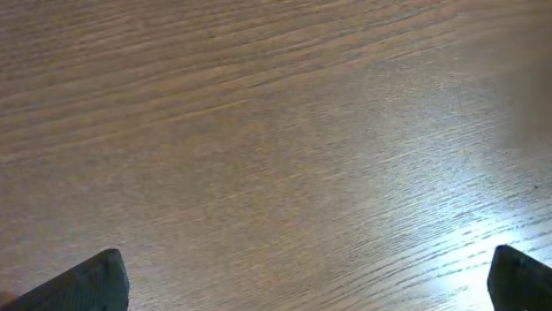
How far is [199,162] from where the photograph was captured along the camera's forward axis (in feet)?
0.74

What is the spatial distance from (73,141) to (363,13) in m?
0.18

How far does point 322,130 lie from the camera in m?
0.23

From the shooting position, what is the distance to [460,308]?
0.27 meters

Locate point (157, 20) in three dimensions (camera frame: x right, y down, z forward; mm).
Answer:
(-64, -74, 206)

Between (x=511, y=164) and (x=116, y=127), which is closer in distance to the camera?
(x=116, y=127)

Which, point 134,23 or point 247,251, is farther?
point 247,251

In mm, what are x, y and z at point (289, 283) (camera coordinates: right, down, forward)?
(10, 83, 248)

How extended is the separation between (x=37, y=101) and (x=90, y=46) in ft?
0.13

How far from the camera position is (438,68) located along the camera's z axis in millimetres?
227

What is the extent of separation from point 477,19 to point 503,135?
80mm

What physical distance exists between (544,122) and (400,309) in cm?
16.5

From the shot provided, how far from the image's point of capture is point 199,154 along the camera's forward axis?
0.734 ft

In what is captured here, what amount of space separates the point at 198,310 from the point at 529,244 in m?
0.24

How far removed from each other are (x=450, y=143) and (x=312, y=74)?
0.10 metres

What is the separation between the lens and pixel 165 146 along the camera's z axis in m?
0.22

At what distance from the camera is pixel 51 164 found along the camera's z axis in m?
0.22

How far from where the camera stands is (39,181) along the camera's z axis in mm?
219

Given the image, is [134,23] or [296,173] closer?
[134,23]

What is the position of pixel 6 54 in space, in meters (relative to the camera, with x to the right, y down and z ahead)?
(-0.139, -0.053, 0.203)

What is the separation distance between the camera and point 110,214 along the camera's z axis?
226mm
